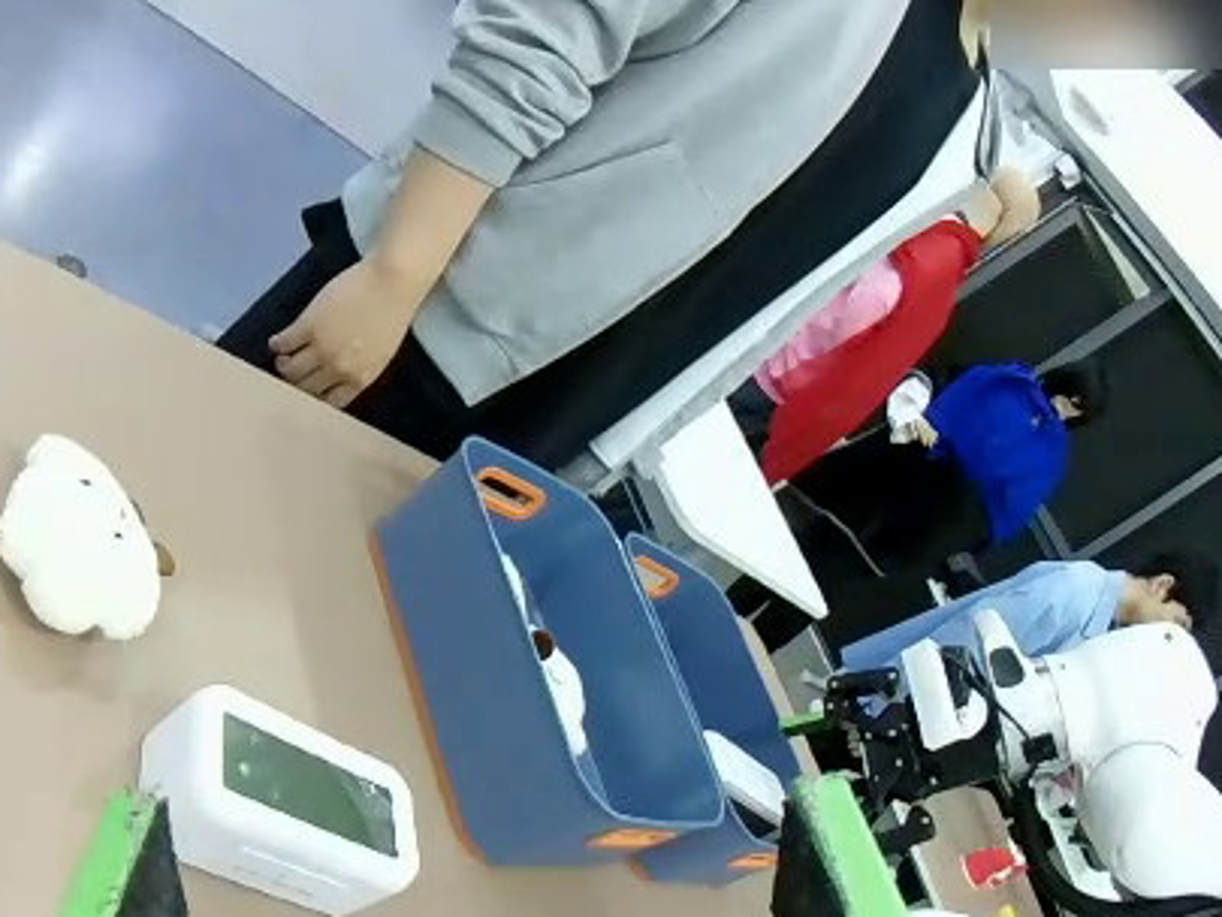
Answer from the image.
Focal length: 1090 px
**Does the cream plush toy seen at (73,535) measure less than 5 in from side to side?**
Yep.

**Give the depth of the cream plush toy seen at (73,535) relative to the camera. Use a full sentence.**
The distance between the lens and the cream plush toy seen at (73,535) is 46.4 cm.

